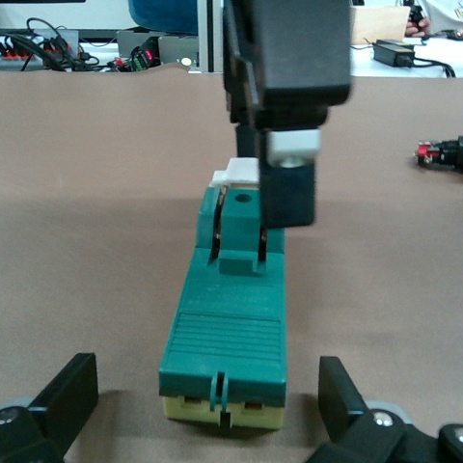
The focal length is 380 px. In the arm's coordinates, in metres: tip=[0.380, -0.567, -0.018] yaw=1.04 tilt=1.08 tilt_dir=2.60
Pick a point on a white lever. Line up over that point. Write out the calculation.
White lever: pixel (234, 173)
Spot straight below the gripper: (209, 377)
Error right in the image ~ 0.013 m
Error up in the image ~ 0.087 m
Image right, in the arm's axes = (cos(yaw), sin(yaw)) = (cos(1.04), sin(1.04)) = (0.506, 0.862)
Image up, in the arm's axes = (-sin(yaw), cos(yaw)) = (-0.862, 0.506)
Move = error right * image right + error up * image up = 0.013 * (0.506, 0.862) + 0.087 * (-0.862, 0.506) = (-0.068, 0.055) m
New position = tip + move = (0.380, -0.567) + (-0.068, 0.055) = (0.312, -0.512) m
Length of the move = sqrt((-0.068)**2 + 0.055**2) = 0.087 m
Lined up already (within 0.02 m)? 0.087 >= 0.02, so no
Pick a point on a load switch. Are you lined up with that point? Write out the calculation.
Load switch: pixel (231, 319)
Spot straight below the gripper: (209, 377)
Error right in the image ~ 0.009 m
Error up in the image ~ -0.002 m
Image right, in the arm's axes = (cos(yaw), sin(yaw)) = (cos(1.04), sin(1.04)) = (0.506, 0.862)
Image up, in the arm's axes = (-sin(yaw), cos(yaw)) = (-0.862, 0.506)
Move = error right * image right + error up * image up = 0.009 * (0.506, 0.862) + (-0.002) * (-0.862, 0.506) = (0.006, 0.007) m
New position = tip + move = (0.380, -0.567) + (0.006, 0.007) = (0.386, -0.560) m
Length of the move = sqrt(0.006**2 + 0.007**2) = 0.009 m
Lined up (within 0.02 m)? 0.009 < 0.02, so yes
